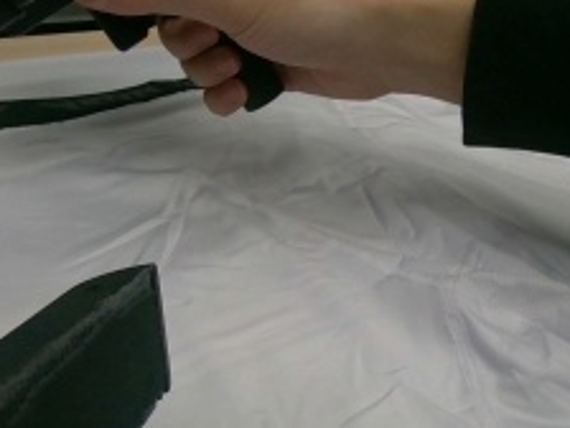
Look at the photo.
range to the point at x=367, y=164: 34.7cm
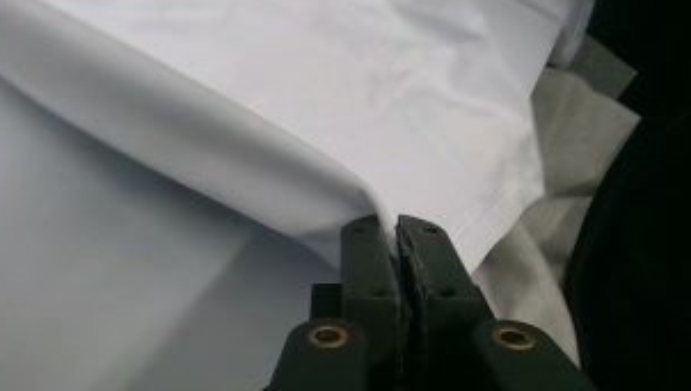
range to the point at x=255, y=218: 13.2cm
